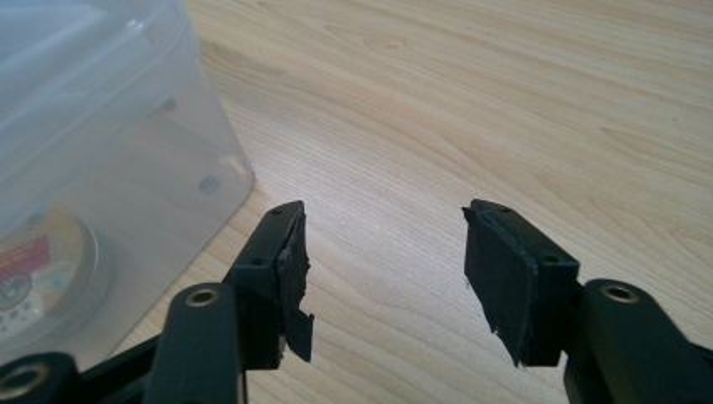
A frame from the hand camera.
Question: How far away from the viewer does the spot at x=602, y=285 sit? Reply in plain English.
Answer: The distance between the lens and the spot at x=602, y=285 is 68 millimeters.

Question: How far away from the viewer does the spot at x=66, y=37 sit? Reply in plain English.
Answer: The distance between the lens and the spot at x=66, y=37 is 109 millimeters.

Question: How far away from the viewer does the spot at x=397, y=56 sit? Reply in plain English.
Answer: The distance between the lens and the spot at x=397, y=56 is 277 millimeters.

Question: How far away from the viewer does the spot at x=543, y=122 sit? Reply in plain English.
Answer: The distance between the lens and the spot at x=543, y=122 is 234 millimeters.

